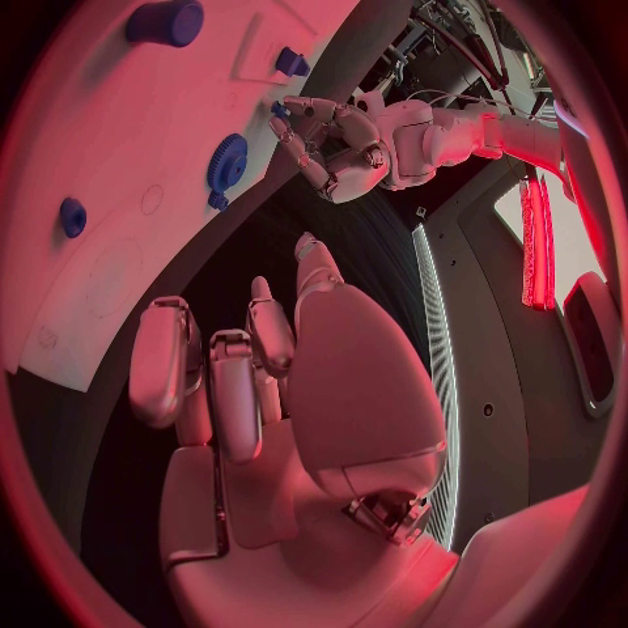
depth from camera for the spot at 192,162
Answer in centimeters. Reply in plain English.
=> Looking through the camera, the spot at 192,162 is about 12.0 centimeters away.
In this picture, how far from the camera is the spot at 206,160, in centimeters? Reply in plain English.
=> The spot at 206,160 appears at a camera distance of 13.5 centimeters.
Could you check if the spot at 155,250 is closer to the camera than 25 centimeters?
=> Yes
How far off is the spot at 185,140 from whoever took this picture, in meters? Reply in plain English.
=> Relative to the camera, the spot at 185,140 sits at a depth of 0.093 meters.
